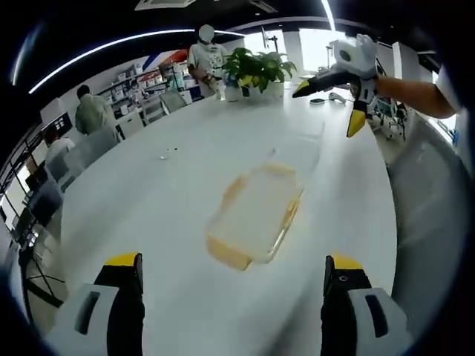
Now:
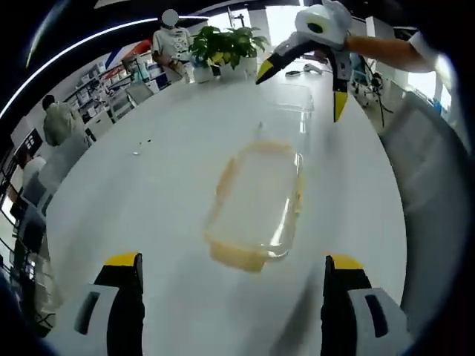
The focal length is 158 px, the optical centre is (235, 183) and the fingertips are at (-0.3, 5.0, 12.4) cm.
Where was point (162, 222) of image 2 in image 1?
[173, 220]
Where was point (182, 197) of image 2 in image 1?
[194, 201]
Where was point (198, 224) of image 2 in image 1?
[202, 226]
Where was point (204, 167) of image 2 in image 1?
[217, 179]
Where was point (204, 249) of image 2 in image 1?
[204, 247]
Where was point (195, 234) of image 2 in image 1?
[199, 234]
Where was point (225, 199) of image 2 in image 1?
[229, 207]
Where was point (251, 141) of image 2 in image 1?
[262, 163]
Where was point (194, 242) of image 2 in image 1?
[196, 241]
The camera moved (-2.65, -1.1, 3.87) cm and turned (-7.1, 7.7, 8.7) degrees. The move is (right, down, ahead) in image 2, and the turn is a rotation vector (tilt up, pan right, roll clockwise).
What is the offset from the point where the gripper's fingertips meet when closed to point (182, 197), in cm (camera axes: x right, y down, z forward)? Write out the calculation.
In image 1: (194, 201)
Lens distortion: small
Without the rotation = (194, 201) rotated by (7.1, -7.7, -8.7) degrees = (173, 190)
Parallax in x = 173 - 182 = -9 px, too small to triangulate
Estimated depth ≈ 23.3 cm
Right of the camera ≈ -8.1 cm
Down from the camera ≈ 2.2 cm
Offset = (right, down, depth) - fingertips = (-8.1, 2.2, 23.3) - (-0.3, 5.0, 12.4) = (-7.8, -2.8, 10.9) cm
Between the fingers? no
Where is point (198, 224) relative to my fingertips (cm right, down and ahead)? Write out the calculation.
In image 1: (202, 226)
Lens distortion: small
Without the rotation = (202, 226) rotated by (7.1, -7.7, -8.7) degrees = (186, 213)
Parallax in x = 186 - 198 = -12 px
Pixels from centre = 186 - 235 = -49 px
Depth = (focal length * move right - pixels from centre * move ahead) / parallax = (158 * (-2.65) - (-49) * 3.87) / (-12) = (-418.7 - (-189.63)) / (-12) = -229.07 / (-12) = 19.1 cm
Right of the camera ≈ -4.7 cm
Down from the camera ≈ 5.2 cm
Offset = (right, down, depth) - fingertips = (-4.7, 5.2, 19.1) - (-0.3, 5.0, 12.4) = (-4.4, 0.2, 6.7) cm
Between the fingers? no
